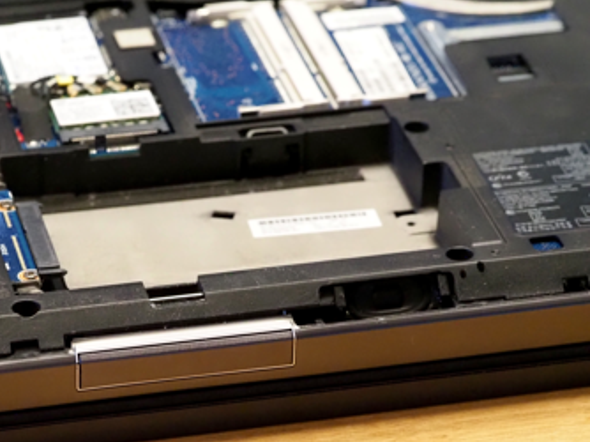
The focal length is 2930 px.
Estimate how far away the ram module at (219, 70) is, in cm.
86.5
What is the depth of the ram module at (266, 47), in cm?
85.9
